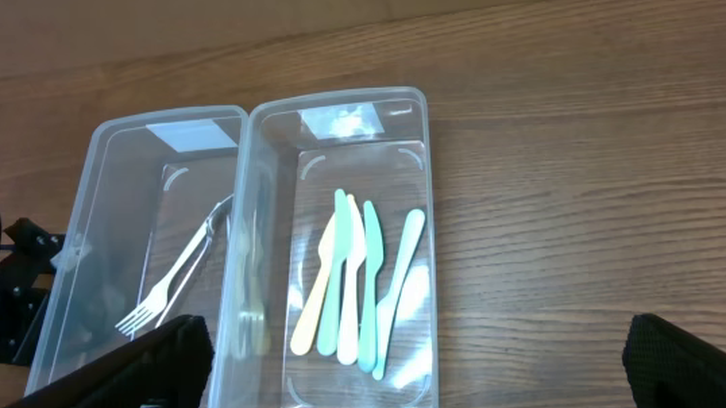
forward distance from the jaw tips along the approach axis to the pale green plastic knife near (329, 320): 27.6 centimeters
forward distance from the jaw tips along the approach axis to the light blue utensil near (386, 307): 27.7 centimeters
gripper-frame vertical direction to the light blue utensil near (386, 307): Down
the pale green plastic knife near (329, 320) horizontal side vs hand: Left
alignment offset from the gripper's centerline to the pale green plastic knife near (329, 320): 8.7 centimeters to the left, 25.7 centimeters down
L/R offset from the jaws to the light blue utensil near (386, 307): 2.7 centimeters to the left
